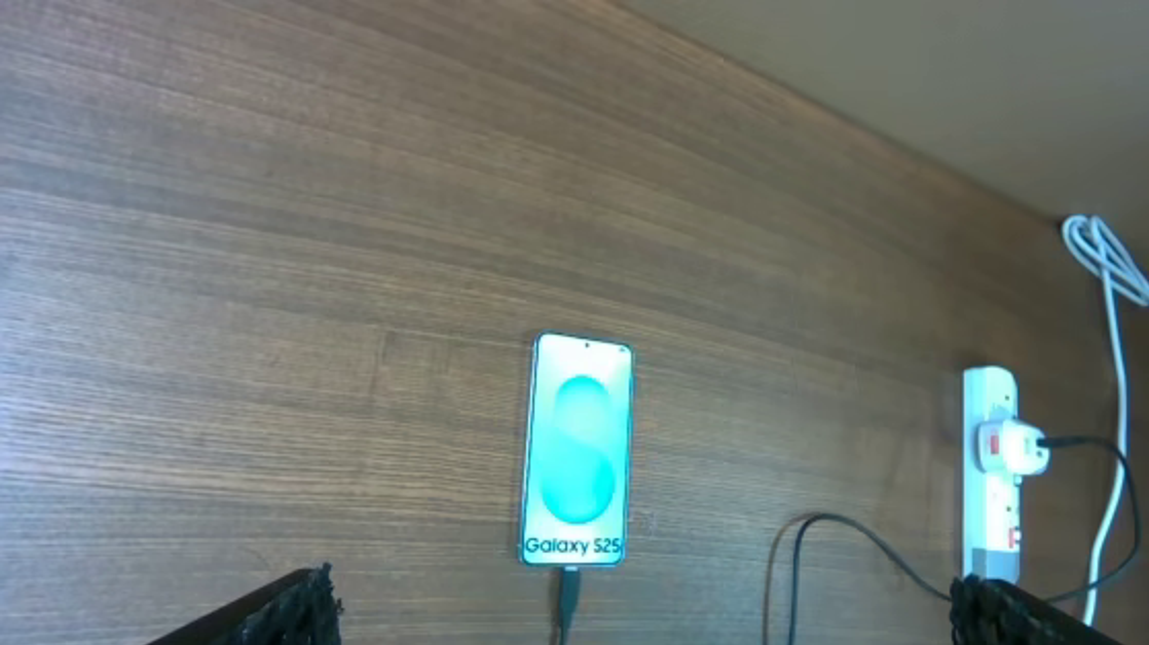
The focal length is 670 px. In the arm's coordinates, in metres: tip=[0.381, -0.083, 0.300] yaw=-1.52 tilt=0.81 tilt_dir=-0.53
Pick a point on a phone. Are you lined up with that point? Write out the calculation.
Phone: at (582, 368)
Going straight down, the gripper lands at: (365, 527)
Gap right in the image ≈ 0.123 m
Gap up in the image ≈ 0.102 m
Image right, in the arm's axes = (cos(yaw), sin(yaw)) = (cos(-1.52), sin(-1.52)) = (0.051, -0.999)
Image up, in the arm's axes = (-sin(yaw), cos(yaw)) = (0.999, 0.051)
Move = gap right × image right + gap up × image up = 0.123 × (0.051, -0.999) + 0.102 × (0.999, 0.051) = (0.108, -0.118) m
New position = tip + move = (0.381, -0.083) + (0.108, -0.118) = (0.489, -0.201) m
Distance to move = √(0.108² + (-0.118)²) = 0.160 m
Lined up (within 0.02 m)? 0.160 ≥ 0.02, so no
